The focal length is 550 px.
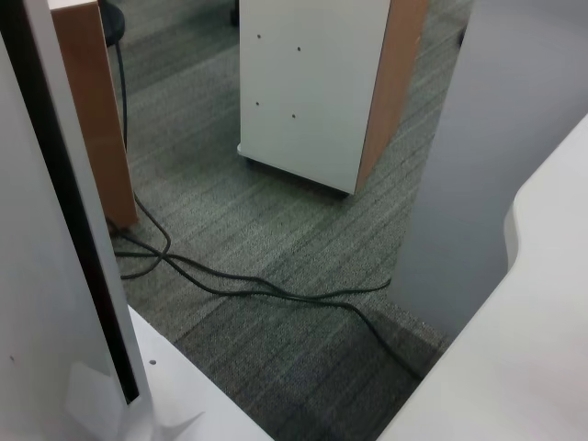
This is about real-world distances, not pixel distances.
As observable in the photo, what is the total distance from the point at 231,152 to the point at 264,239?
352 millimetres

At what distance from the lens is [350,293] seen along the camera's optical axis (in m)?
1.260

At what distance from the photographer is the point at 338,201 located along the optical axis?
57.98 inches

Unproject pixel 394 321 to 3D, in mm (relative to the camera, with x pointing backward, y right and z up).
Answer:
(-1216, 206, -217)

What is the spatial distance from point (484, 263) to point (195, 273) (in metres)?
0.635

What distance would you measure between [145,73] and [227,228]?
2.509ft

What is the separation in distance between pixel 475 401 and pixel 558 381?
0.136ft

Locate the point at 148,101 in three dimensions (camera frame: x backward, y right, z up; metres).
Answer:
(-1.737, -0.471, 0.374)

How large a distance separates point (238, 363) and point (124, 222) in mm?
453

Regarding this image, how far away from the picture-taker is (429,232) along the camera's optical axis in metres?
1.054

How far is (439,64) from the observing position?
2007 millimetres

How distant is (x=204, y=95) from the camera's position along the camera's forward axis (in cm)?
178.2

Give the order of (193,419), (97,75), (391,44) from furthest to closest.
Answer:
(391,44), (97,75), (193,419)

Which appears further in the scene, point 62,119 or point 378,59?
point 378,59

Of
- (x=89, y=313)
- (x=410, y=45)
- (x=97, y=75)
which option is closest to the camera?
(x=89, y=313)

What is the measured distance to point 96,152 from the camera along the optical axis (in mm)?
1148

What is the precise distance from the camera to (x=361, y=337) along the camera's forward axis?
117.9 cm

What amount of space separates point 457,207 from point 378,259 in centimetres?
39.1

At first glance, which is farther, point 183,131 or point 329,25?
point 183,131

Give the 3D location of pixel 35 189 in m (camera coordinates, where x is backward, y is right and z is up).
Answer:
(-0.349, -0.165, 0.020)

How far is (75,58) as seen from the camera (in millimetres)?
995

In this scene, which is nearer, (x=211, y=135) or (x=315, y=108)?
(x=315, y=108)

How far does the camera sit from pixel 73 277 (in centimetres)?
42.2
